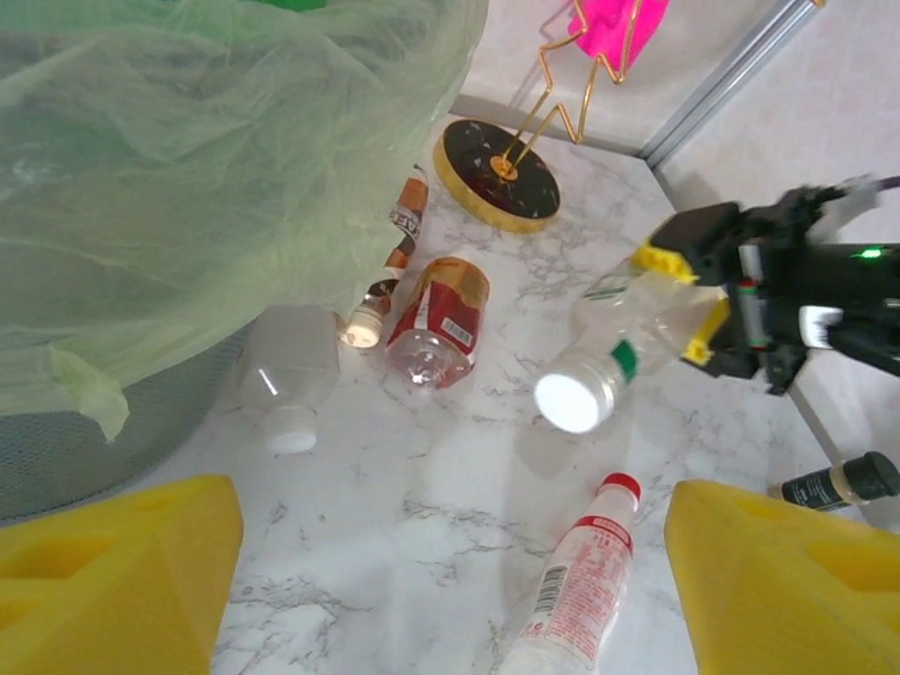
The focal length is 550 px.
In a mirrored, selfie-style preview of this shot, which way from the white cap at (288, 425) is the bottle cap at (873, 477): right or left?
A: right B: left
B
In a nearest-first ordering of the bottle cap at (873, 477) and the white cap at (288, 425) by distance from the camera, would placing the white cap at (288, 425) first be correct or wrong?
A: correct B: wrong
A
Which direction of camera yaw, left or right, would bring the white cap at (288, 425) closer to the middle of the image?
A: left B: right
A
